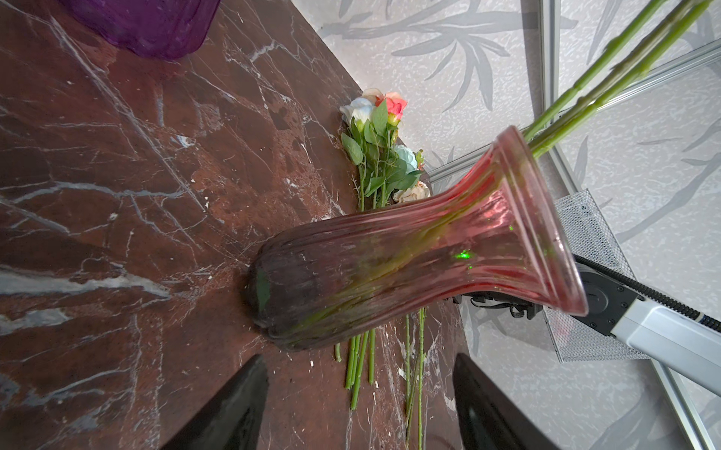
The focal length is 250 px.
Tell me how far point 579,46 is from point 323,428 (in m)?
0.879

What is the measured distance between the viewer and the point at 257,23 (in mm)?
340

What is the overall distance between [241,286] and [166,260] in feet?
0.189

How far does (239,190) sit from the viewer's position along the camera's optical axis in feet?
0.787

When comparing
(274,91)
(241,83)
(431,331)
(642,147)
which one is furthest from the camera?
(642,147)

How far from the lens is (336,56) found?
0.565 meters

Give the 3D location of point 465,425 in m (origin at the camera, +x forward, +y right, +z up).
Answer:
(0.083, 0.035, -0.061)

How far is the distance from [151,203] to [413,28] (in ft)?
1.904

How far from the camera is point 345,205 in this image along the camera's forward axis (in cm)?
38.6

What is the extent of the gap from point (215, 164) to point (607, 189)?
91.4 cm

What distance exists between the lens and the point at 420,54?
585mm

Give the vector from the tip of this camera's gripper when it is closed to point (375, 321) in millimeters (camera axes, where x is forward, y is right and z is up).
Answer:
(82, 12, -12)

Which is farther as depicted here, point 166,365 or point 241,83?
point 241,83

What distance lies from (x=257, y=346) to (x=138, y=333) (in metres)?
0.082

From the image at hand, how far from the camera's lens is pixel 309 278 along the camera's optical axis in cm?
18.0

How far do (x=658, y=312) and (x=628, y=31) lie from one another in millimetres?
311

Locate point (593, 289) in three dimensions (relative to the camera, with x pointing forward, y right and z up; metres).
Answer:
(0.293, 0.272, -0.071)

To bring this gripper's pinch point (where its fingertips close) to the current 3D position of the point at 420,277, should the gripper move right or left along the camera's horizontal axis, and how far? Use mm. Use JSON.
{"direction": "right", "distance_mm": 38}

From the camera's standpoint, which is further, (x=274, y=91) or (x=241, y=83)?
(x=274, y=91)

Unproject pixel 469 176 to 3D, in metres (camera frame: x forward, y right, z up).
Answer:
(0.141, 0.062, 0.025)

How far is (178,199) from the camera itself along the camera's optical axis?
193 millimetres

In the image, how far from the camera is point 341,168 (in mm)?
411

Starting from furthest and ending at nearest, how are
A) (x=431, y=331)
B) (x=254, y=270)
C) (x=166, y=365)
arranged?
(x=431, y=331), (x=254, y=270), (x=166, y=365)

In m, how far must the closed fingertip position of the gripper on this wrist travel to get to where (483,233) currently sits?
0.083

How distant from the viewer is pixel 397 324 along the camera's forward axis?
41.2 cm

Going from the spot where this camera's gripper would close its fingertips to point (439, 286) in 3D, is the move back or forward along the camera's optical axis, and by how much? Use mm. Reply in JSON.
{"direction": "forward", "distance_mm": 56}
